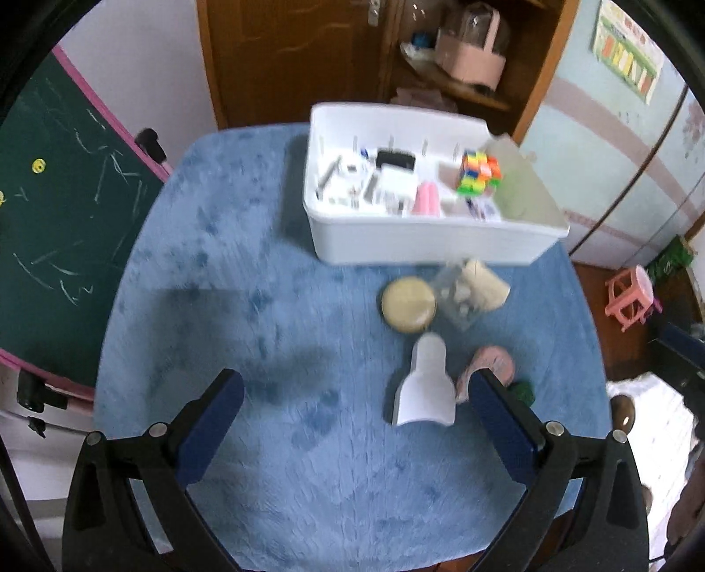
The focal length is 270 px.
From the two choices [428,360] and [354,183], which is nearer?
[428,360]

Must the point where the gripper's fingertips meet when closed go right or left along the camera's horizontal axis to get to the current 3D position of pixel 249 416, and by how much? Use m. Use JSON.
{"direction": "left", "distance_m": 0.091}

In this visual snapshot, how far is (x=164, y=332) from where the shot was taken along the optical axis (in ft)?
0.769

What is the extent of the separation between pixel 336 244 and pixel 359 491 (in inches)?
8.80

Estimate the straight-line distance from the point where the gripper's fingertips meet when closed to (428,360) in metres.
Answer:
0.119

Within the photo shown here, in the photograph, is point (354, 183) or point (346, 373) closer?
point (346, 373)

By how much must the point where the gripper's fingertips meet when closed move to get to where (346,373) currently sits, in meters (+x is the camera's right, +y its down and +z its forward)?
(-0.006, 0.036, 0.104)

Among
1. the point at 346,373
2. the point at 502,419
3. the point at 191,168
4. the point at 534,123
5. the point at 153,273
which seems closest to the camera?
the point at 502,419

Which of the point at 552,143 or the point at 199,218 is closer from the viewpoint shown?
the point at 199,218

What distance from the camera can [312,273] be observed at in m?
0.280

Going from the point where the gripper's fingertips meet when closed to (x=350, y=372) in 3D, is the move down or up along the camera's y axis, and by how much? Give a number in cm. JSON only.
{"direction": "down", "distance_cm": 3.5}

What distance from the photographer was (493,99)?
578 millimetres

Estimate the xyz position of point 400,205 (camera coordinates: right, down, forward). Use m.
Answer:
(0.057, -0.109, 0.315)

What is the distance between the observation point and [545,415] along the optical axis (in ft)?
0.719

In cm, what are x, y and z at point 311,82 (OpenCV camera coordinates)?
(-19.8, -100.3, 97.8)

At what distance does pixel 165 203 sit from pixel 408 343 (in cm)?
38.6

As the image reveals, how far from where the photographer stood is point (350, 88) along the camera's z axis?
101.1 centimetres

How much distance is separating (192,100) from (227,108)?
0.264 metres

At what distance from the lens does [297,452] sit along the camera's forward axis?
198 millimetres

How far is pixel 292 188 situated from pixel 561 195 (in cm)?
106.9

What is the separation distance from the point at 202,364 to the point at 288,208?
0.687 ft

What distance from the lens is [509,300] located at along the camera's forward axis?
284 millimetres

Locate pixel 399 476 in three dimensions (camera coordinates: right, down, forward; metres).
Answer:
(0.040, 0.157, 0.194)

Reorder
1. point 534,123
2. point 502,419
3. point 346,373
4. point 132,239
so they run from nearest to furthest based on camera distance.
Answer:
point 502,419
point 346,373
point 132,239
point 534,123

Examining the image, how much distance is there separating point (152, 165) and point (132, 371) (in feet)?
1.572

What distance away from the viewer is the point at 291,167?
36.2 cm

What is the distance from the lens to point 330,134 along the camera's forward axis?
358 mm
